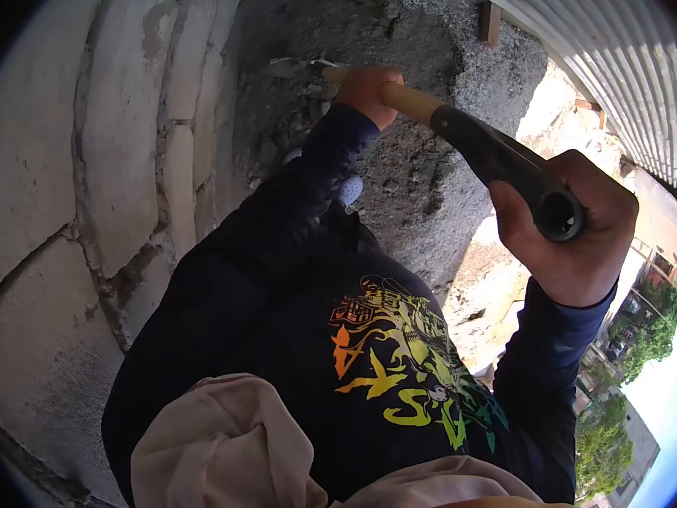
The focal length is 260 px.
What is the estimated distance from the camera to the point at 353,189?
4.149ft

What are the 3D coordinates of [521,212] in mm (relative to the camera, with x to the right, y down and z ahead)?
(98, -23, 114)

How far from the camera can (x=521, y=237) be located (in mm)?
115

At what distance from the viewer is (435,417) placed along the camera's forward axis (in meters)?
0.15

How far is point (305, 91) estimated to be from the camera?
968 mm

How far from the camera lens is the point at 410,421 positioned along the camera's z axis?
0.14m

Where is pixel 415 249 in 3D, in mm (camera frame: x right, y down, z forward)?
(433, -26, 1426)

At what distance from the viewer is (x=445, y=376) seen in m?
0.20

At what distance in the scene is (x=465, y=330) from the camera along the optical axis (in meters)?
2.25

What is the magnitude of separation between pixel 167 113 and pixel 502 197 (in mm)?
485

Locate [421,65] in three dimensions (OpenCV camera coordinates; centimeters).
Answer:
(32.5, -76.3, 81.1)

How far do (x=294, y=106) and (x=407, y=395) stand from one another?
3.898 feet

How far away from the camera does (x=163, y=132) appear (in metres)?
0.34

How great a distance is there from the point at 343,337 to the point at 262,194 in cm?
20.1

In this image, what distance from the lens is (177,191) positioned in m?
0.44
